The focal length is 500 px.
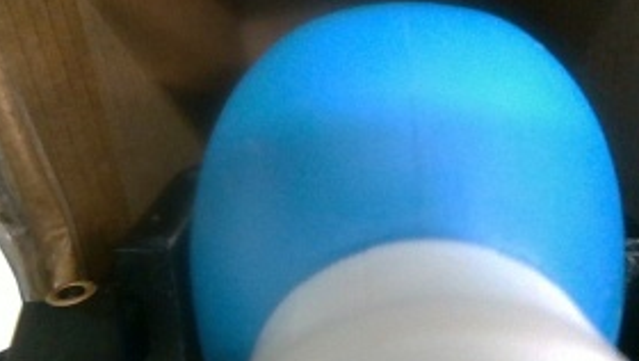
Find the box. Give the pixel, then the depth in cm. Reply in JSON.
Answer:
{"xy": [10, 99], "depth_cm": 5.9}

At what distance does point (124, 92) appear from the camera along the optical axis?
78 millimetres

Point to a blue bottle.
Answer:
(409, 190)

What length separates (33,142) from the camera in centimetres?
5.8

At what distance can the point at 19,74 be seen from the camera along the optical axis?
5.7 centimetres

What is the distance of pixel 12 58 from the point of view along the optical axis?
5.9cm

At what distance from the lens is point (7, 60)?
59 millimetres
